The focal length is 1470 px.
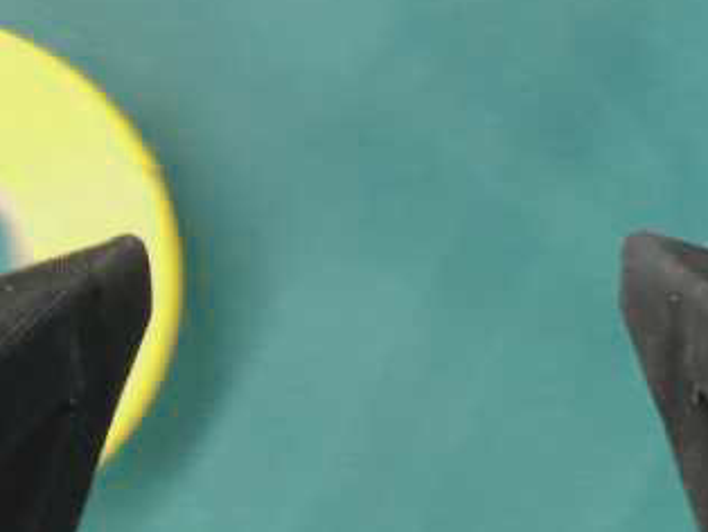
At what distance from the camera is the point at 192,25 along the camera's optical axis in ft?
0.766

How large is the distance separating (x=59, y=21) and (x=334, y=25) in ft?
0.144

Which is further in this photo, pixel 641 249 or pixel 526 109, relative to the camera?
pixel 526 109

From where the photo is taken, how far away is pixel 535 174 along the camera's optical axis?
24.3cm

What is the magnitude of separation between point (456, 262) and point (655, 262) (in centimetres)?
9.6

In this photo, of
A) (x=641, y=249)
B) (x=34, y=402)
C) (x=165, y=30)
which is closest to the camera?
(x=34, y=402)

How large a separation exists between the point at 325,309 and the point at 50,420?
0.338ft

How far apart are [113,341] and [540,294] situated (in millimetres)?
109

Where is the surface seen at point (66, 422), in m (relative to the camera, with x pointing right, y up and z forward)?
(-0.026, -0.014, 0.135)

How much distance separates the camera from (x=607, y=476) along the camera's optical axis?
0.789ft

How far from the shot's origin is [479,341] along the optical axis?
23.8 centimetres

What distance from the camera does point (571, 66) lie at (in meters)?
0.246

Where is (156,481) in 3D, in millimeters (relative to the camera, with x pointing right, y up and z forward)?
(-30, -33, 226)

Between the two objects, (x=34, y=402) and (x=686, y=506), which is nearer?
(x=34, y=402)

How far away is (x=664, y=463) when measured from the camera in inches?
9.56

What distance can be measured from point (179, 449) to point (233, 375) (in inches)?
0.55

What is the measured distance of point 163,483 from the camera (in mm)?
226

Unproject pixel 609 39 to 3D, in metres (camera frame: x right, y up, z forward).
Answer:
(0.044, 0.039, 0.248)

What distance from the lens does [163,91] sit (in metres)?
0.232

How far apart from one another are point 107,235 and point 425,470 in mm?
63

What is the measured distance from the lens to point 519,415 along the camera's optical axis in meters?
0.239

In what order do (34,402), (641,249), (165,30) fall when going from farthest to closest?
(165,30) > (641,249) > (34,402)

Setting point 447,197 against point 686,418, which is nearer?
point 686,418
